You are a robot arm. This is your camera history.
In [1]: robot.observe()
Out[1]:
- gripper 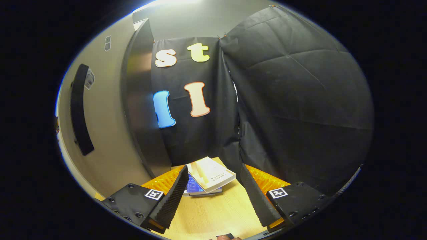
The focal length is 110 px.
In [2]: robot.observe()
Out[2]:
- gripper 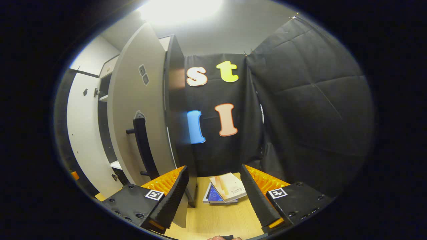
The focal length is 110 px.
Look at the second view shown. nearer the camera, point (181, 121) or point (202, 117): point (181, 121)
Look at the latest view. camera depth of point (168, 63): 32 centimeters
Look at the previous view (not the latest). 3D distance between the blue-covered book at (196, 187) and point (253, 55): 88 centimeters
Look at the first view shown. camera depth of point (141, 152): 26 centimeters
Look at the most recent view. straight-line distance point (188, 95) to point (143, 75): 64 centimeters
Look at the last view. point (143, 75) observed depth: 20 centimeters
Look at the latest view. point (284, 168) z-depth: 59 centimeters
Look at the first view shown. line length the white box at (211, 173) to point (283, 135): 44 centimeters
